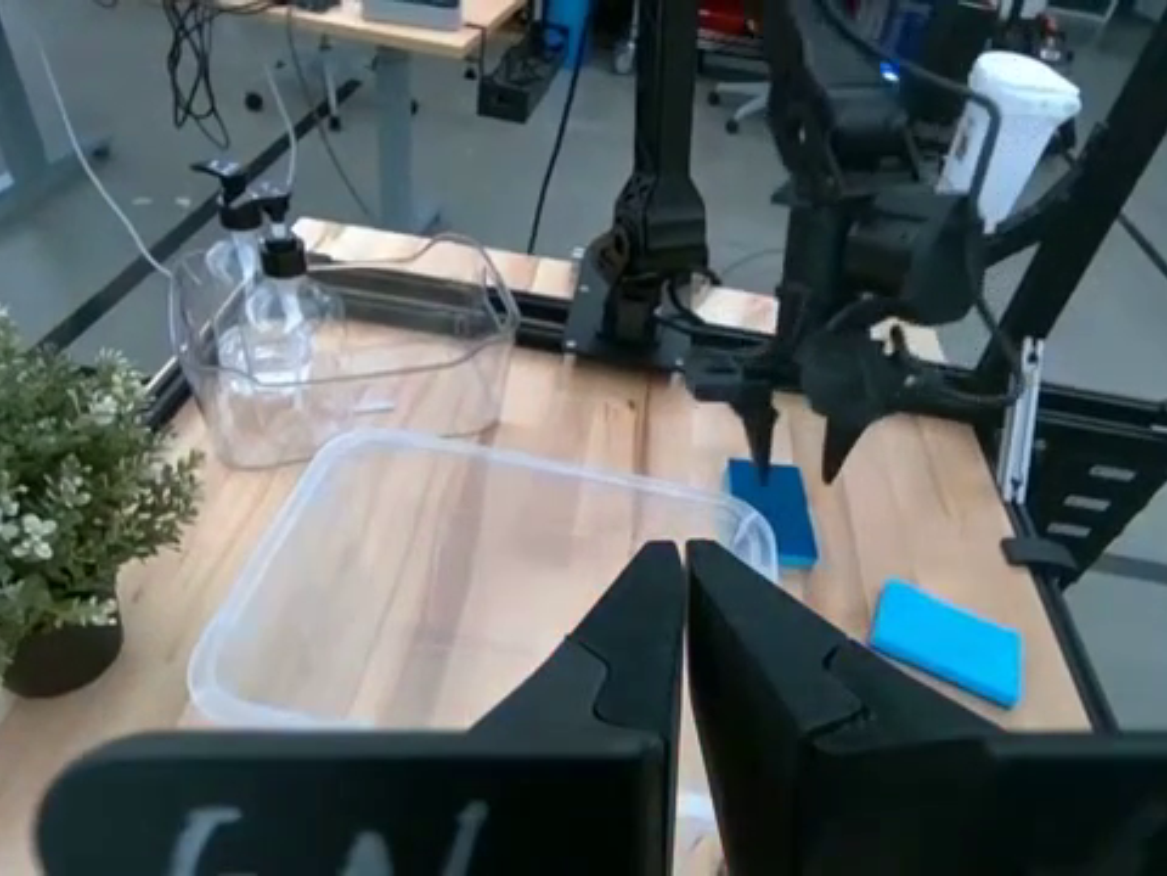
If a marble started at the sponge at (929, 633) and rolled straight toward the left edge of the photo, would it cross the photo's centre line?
Yes.

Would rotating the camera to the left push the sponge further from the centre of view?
Yes.

